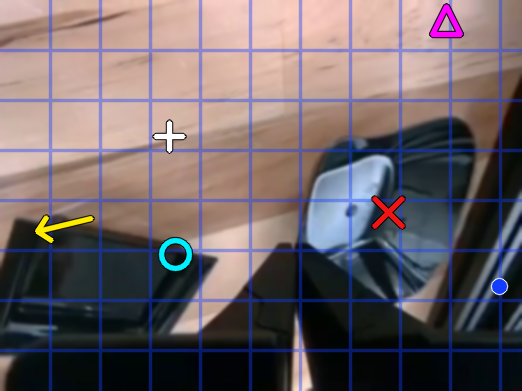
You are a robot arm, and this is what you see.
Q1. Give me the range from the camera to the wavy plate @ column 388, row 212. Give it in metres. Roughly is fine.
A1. 0.16

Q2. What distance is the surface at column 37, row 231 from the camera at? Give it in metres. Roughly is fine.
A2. 0.11

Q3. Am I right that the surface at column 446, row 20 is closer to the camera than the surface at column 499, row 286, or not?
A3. yes

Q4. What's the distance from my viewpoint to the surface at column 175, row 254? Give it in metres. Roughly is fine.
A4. 0.13

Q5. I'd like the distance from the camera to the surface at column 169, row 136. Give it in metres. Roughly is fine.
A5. 0.11

